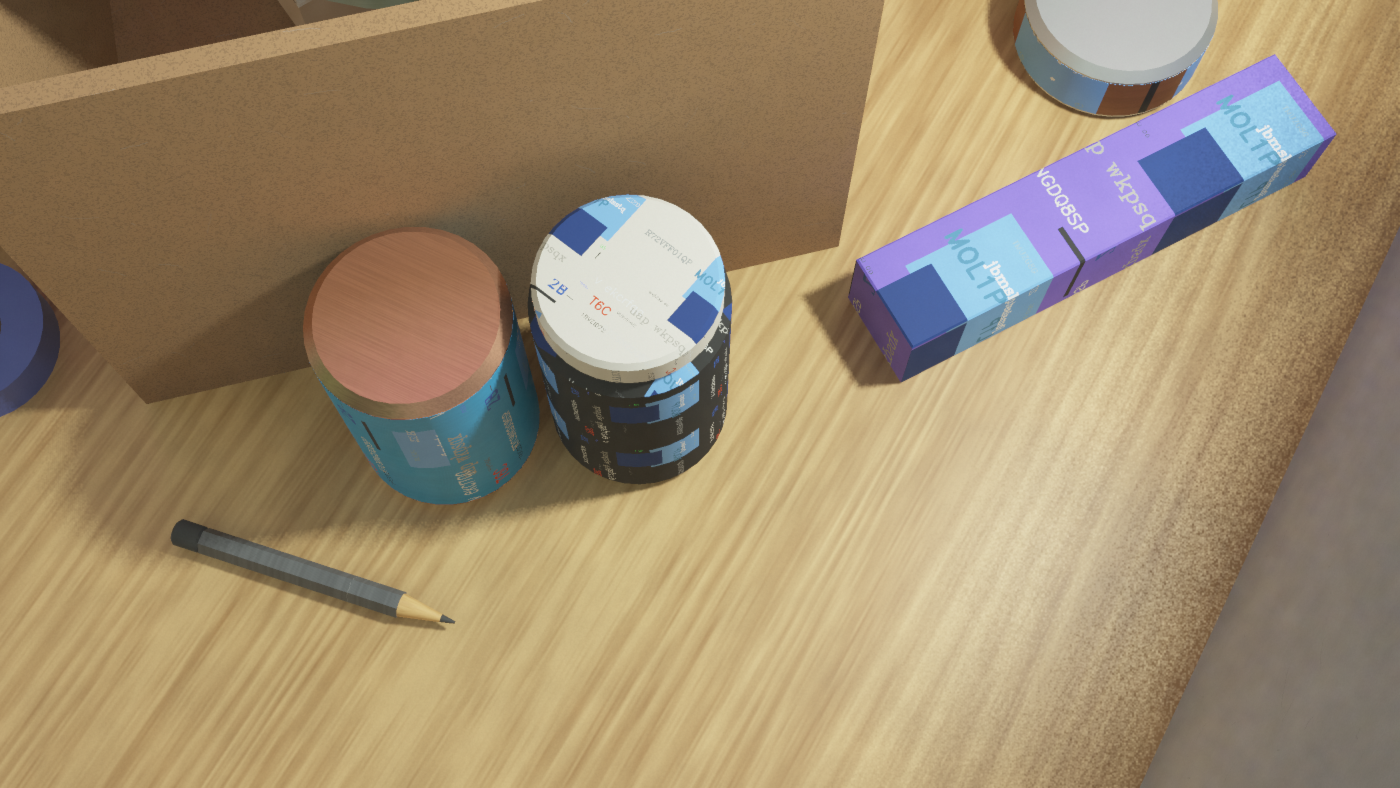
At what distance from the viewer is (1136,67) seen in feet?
2.23

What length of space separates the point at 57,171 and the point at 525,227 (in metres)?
0.17

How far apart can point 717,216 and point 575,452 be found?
11.0 centimetres

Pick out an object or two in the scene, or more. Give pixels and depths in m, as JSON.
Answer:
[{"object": "pencil", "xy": [301, 572], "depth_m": 0.626}, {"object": "jar", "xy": [633, 336], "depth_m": 0.538}]

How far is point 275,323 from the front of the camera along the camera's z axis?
623 mm

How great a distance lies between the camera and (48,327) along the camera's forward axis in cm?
66.0

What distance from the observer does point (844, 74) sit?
0.56 metres

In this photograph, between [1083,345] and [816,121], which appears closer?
[816,121]

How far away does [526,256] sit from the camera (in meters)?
0.62

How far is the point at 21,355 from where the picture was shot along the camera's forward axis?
64.9 centimetres

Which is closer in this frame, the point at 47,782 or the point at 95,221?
the point at 95,221

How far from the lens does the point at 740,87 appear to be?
1.793 feet

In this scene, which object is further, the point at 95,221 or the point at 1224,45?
the point at 1224,45

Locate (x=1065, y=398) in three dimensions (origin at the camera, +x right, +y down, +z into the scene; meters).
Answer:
(0.153, 0.002, 0.663)

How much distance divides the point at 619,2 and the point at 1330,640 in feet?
0.92

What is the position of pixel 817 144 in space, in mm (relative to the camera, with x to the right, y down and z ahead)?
(44, -94, 598)

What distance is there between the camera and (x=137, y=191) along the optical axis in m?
0.51

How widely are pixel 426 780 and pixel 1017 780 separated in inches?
8.91
